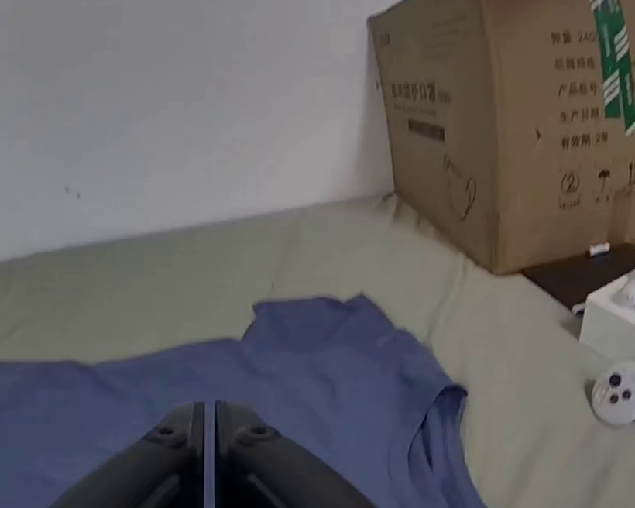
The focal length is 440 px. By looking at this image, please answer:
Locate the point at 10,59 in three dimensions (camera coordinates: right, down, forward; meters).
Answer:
(-0.853, -0.565, 0.952)

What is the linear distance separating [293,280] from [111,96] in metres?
0.748

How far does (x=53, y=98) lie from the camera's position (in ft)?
3.352

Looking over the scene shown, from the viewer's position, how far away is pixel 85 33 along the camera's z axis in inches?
38.45

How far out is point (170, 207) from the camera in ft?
3.914

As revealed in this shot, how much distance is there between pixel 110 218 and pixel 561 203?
44.50 inches

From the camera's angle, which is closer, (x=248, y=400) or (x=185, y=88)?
(x=248, y=400)

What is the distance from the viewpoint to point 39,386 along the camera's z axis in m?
0.520

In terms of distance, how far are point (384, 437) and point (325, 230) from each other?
65.2 centimetres

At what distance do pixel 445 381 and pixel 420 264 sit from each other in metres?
0.352

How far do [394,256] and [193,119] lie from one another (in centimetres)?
66.2

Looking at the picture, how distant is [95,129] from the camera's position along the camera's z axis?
1.078 metres

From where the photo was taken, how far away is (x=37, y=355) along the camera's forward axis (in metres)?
0.602

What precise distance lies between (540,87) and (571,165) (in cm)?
14.2

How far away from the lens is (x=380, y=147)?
1231 mm

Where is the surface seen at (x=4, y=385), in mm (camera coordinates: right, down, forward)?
(-452, 208, 519)

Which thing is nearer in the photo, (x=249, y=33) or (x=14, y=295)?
(x=14, y=295)

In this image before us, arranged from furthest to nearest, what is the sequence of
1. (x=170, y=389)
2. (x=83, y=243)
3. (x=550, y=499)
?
1. (x=83, y=243)
2. (x=170, y=389)
3. (x=550, y=499)

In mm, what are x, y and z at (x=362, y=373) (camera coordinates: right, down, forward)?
(58, 144, 525)

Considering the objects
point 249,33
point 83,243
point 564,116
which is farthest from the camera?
point 83,243

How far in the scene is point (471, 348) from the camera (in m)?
0.547

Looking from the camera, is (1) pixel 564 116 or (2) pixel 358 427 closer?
(2) pixel 358 427

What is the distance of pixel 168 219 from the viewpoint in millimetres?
1205
